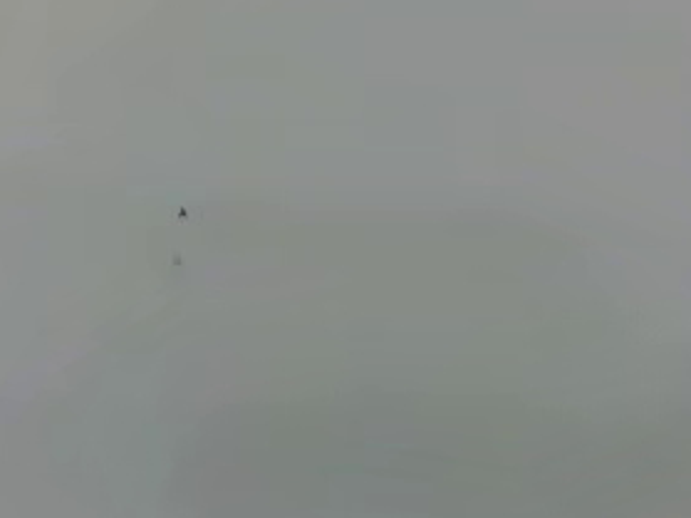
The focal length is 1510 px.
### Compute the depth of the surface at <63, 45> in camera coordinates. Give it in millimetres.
605 millimetres or so.

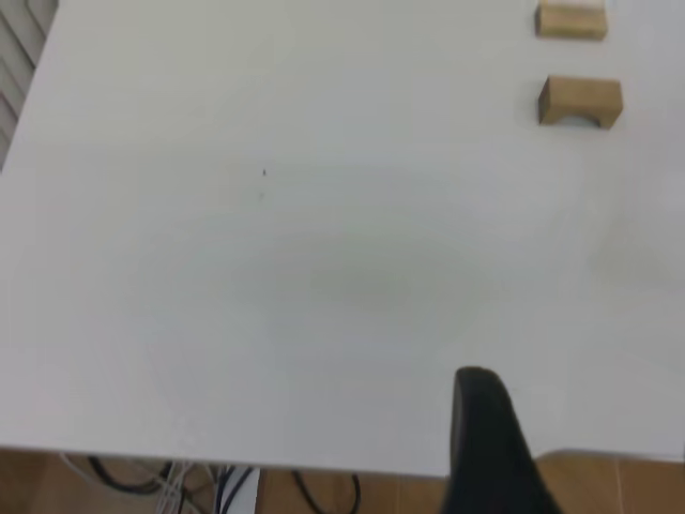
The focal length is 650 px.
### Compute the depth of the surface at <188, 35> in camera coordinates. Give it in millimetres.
617 millimetres or so.

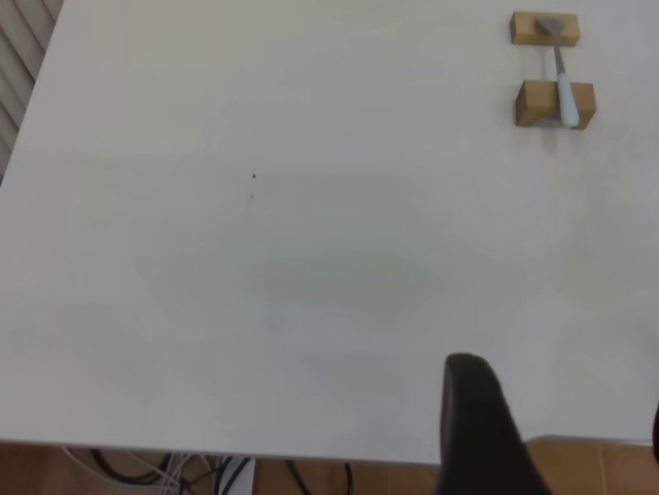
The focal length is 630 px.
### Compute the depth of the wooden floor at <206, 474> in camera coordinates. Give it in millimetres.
1178 millimetres or so.

